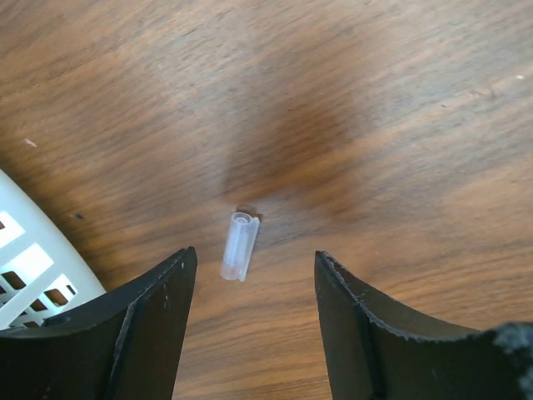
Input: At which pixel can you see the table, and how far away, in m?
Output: column 375, row 125, 0.143 m
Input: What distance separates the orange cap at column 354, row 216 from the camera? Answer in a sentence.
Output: I can't answer that: there isn't an orange cap in the photo.
